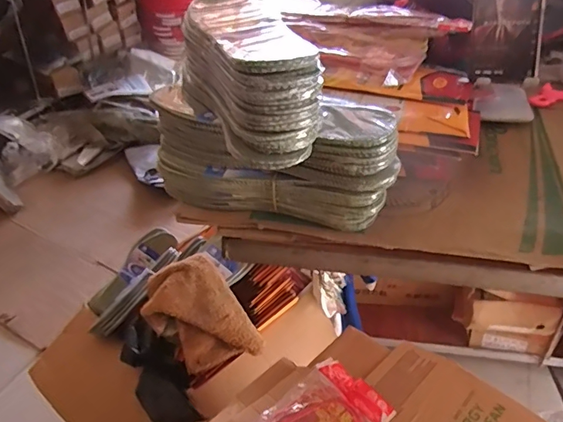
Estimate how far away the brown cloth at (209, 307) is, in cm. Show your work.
Edge pixels: (165, 267), (224, 362)
Physical span ≈ 19.1 cm
Span in pixels = sqrt((224 - 165)^2 + (362 - 267)^2) = 112 px
Focal length ≈ 460 px
Distance = focal length * physical span / span in pixels = 460 * 19.1 / 112 = 78.4 cm
